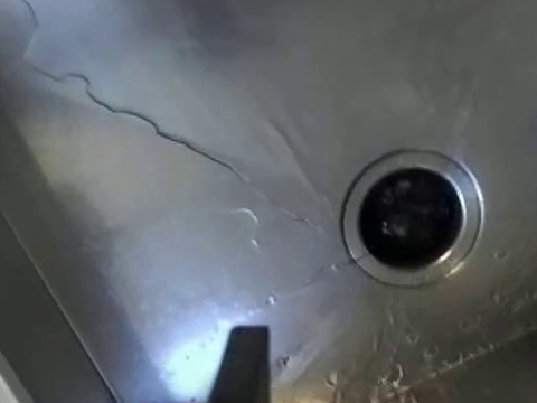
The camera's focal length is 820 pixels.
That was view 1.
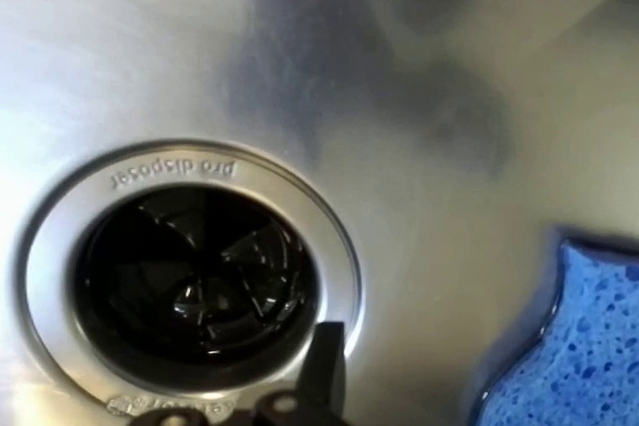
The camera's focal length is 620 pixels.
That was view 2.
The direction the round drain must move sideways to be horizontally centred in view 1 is left.
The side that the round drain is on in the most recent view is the left.
